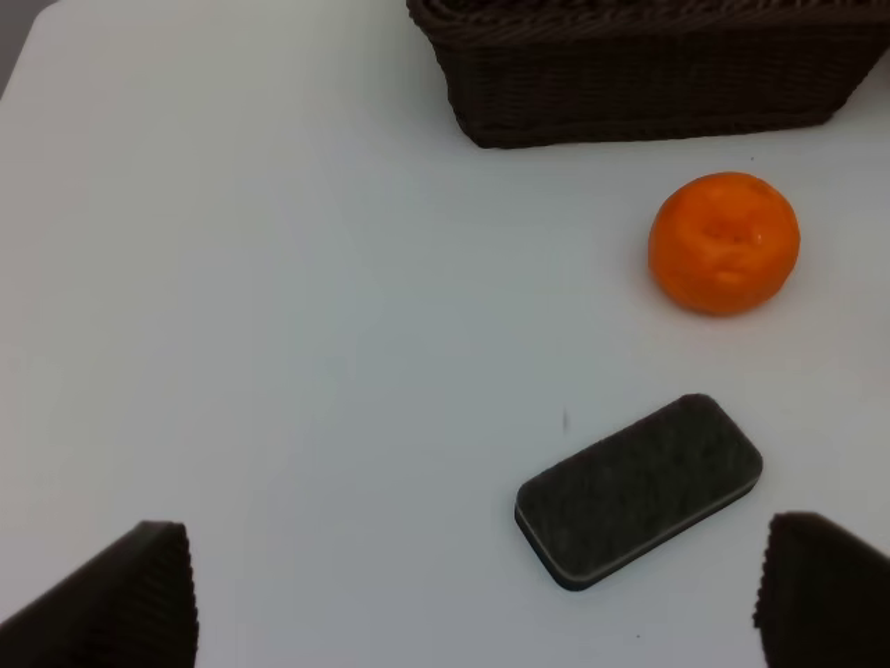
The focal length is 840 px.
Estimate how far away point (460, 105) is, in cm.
49.7
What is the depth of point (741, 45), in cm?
45.9
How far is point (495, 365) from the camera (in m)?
0.435
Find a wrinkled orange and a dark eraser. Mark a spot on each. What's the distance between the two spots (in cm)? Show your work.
Wrinkled orange: pixel (723, 244), depth: about 42.0 cm
Dark eraser: pixel (640, 487), depth: about 37.9 cm
Difference across the image: about 12.4 cm
Depth difference = 42.0 - 37.9 = 4.1 cm
Total distance = sqrt(difference across the image^2 + depth difference^2) = sqrt(12.4^2 + 4.1^2) = 13.1 cm
